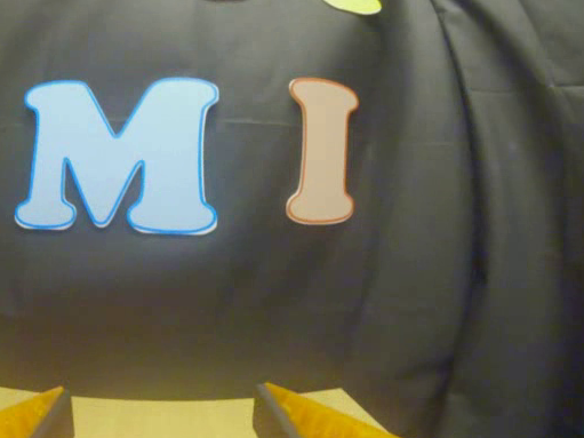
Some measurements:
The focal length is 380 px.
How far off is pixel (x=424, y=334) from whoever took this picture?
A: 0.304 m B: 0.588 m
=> B
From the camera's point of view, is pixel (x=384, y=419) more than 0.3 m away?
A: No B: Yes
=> B
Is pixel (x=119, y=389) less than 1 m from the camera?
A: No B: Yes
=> B
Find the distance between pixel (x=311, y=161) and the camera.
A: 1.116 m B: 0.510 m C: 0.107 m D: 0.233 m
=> B
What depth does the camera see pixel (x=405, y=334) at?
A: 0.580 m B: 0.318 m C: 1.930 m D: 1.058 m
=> A
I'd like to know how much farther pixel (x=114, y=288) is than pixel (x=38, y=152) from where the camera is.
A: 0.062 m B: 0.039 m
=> A
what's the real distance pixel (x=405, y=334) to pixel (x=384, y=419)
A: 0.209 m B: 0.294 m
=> A
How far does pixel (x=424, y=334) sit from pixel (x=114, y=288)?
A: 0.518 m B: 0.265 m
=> A
